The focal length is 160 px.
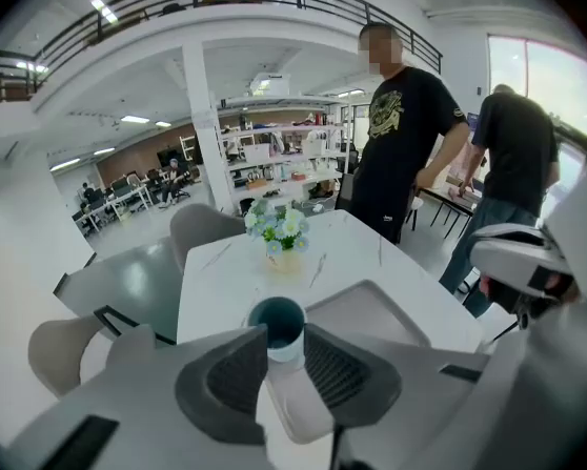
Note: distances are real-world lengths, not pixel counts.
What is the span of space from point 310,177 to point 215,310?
100.57 inches

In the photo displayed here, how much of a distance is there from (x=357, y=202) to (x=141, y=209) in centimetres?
598.1

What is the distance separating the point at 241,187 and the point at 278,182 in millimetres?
607

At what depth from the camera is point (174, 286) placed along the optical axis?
1.502 m

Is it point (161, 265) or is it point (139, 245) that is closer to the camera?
point (161, 265)

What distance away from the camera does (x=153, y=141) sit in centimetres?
391.3

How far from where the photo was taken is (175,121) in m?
4.021

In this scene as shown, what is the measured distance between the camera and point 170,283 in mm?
1538

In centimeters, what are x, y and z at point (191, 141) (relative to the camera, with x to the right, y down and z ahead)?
(-357.7, -344.3, 466.4)

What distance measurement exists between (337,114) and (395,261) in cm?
795.6

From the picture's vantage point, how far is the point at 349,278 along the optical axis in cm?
41.9

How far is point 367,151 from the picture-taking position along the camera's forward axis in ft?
2.452

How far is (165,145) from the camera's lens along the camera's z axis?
424.2 centimetres

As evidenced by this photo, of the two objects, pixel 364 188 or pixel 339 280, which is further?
pixel 364 188

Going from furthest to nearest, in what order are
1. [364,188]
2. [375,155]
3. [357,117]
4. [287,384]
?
[357,117], [364,188], [375,155], [287,384]

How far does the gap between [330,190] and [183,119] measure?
5.640 meters

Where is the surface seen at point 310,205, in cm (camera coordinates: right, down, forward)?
(28.0, -47.6, 253.9)

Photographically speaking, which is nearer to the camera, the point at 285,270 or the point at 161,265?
the point at 285,270

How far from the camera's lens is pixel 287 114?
5.120 m

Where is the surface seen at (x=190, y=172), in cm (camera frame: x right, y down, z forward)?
(-380.6, -239.9, 512.5)

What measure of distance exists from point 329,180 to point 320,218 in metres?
2.510

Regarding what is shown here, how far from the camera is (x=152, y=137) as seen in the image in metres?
3.844

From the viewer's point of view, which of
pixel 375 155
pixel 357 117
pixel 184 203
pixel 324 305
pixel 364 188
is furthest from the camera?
pixel 357 117
